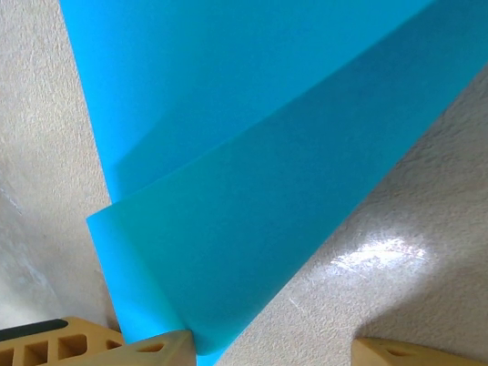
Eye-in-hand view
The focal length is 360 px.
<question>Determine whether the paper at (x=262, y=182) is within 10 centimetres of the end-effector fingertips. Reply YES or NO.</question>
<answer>YES</answer>
